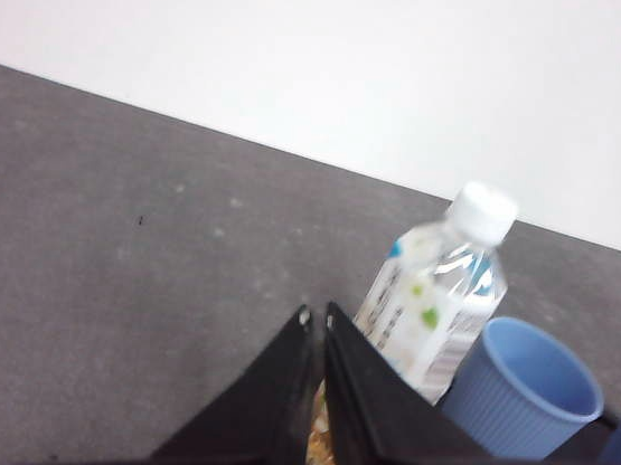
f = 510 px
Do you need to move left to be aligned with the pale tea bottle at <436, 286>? no
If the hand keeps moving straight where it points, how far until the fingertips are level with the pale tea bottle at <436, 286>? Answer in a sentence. Counting only the direction the gripper points, the pale tea bottle at <436, 286> is ahead of the jaw tips by 4.6 in.
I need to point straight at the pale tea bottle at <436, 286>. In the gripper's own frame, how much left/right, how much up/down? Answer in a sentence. The sideways and vertical offset from the gripper's axis to the pale tea bottle at <436, 286> is 2.3 in to the right and 2.4 in down.
